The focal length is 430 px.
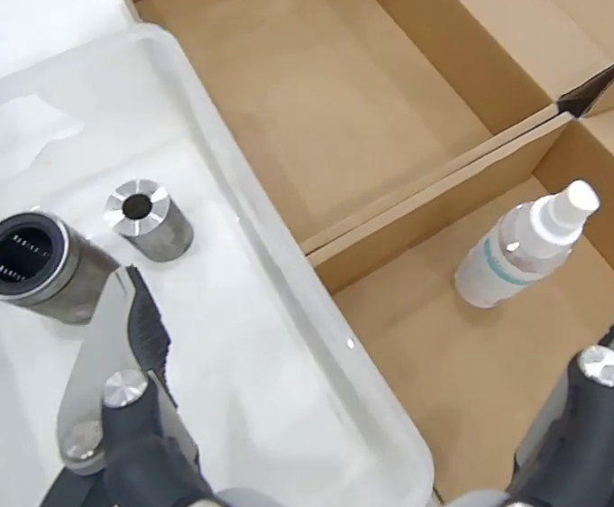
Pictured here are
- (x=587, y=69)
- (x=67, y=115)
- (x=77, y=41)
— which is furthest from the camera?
(x=77, y=41)

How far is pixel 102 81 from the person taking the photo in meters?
0.278

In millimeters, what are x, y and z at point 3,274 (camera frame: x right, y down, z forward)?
(-164, 11, 257)

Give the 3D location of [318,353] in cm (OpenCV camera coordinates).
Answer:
(0.7, 6.4, 28.3)

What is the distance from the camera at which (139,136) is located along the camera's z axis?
329 mm

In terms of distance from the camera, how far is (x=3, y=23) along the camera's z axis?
1.325 ft

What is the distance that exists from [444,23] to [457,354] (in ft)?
0.845

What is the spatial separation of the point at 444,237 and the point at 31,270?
261 millimetres

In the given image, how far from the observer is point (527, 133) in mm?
257

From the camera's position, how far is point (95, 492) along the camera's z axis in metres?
0.088

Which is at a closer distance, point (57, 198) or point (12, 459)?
point (12, 459)

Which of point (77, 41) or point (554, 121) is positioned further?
point (77, 41)

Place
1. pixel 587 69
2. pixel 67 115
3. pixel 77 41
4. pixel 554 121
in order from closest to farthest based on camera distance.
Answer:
1. pixel 554 121
2. pixel 67 115
3. pixel 587 69
4. pixel 77 41

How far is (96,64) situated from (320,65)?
173 mm

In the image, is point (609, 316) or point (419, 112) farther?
point (419, 112)

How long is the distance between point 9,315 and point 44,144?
0.113 m

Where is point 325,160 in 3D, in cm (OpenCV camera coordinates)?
(1.3, -7.2, 33.4)

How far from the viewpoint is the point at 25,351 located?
30.1cm

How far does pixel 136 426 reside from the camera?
0.085 metres

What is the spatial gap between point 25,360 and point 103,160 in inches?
5.55

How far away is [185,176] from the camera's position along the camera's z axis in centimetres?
33.8

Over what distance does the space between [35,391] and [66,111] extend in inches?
6.81

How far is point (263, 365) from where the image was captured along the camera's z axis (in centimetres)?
28.8
